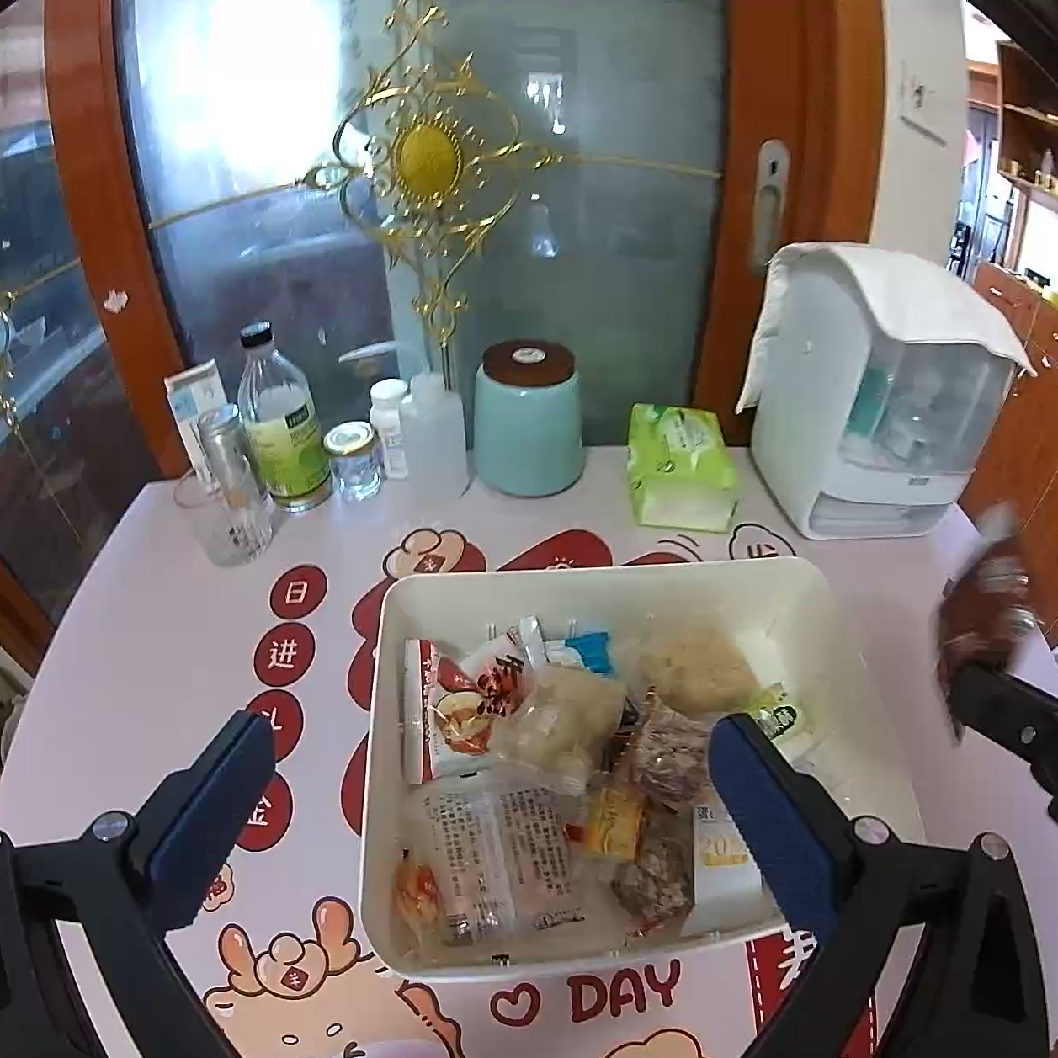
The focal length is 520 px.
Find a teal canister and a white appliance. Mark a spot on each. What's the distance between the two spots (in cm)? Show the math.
Teal canister: pixel (529, 404), depth ≈ 43.9 cm
White appliance: pixel (879, 370), depth ≈ 33.9 cm
Difference across the image ≈ 31.6 cm
Depth difference = 43.9 - 33.9 = 10.0 cm
Total distance = sqrt(difference across the image^2 + depth difference^2) = sqrt(31.6^2 + 10.0^2) = 33.1 cm
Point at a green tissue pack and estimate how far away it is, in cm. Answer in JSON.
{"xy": [683, 476], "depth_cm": 43.7}
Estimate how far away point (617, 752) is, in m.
0.296
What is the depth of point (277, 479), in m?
0.484
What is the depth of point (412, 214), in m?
0.402
